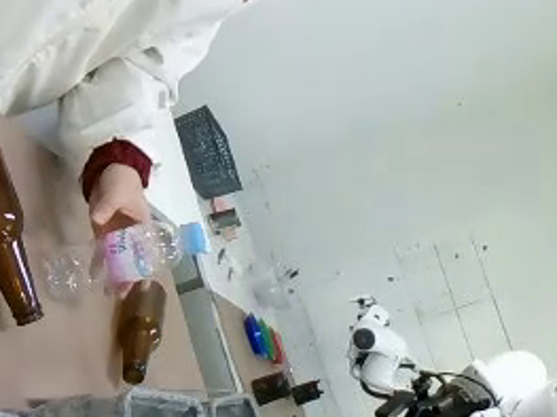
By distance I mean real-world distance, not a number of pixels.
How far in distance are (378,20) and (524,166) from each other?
51.01 inches

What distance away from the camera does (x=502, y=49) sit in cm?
392.0

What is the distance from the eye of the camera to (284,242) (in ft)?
13.95

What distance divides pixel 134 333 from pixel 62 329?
162 millimetres

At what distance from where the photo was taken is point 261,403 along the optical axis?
2.44m

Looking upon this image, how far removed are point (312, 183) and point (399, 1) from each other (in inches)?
49.12

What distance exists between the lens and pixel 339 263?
4177 millimetres

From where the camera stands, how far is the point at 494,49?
3.90 meters

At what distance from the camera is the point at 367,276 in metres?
4.14

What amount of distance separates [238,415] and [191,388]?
8.3 cm

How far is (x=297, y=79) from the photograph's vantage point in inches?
151.44

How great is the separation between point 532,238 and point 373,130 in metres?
1.08

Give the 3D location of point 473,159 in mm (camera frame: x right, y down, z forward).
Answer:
(1092, -288, 4242)

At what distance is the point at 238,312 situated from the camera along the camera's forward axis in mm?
2745

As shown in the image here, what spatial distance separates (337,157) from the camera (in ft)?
14.23

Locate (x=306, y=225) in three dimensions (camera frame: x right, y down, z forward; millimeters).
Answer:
(152, 92, 4263)

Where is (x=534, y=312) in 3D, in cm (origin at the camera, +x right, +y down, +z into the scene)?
(137.7, 53.9, 394.8)

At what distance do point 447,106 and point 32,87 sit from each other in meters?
3.75
